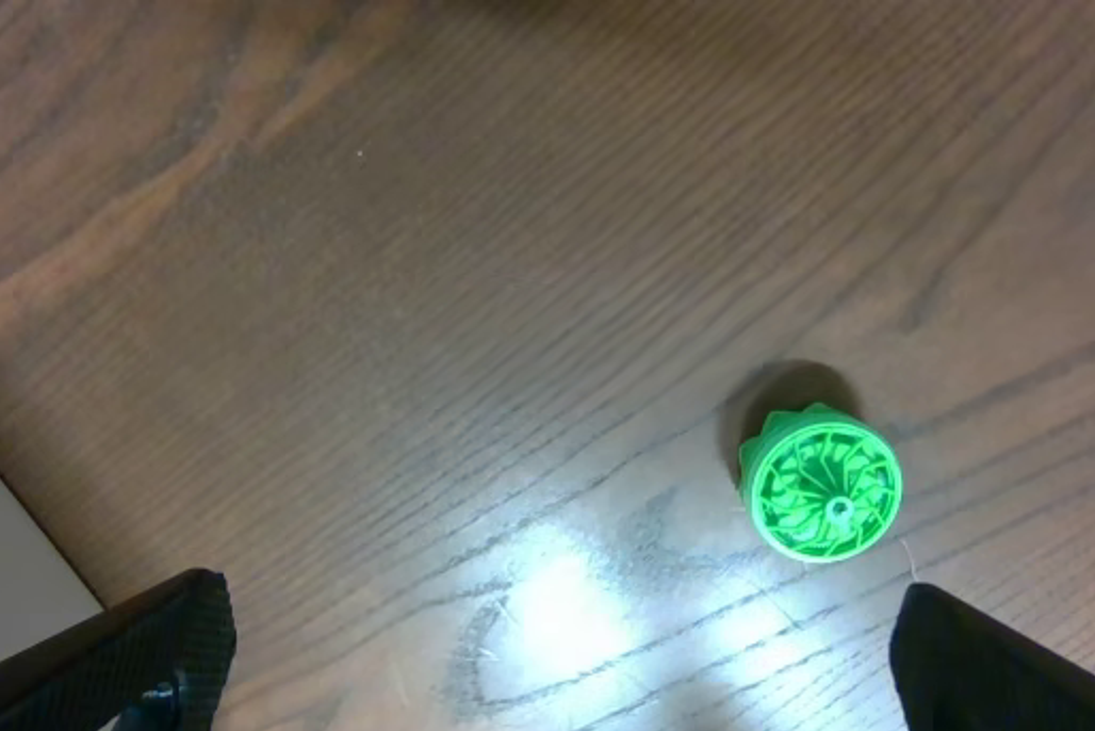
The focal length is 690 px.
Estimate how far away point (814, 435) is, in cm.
22.7
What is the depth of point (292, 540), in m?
0.265
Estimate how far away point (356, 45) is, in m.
0.222
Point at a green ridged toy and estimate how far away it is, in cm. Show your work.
Position in the image: (821, 465)
Opposite edges: (763, 429), (875, 540)
Span in the image = √((875 − 763)² + (540 − 429)²) = 158 px
Actual span ≈ 5.3 cm
Depth = focal length × actual span ÷ span in the image = 690 × 5.3 ÷ 158 = 23.1 cm
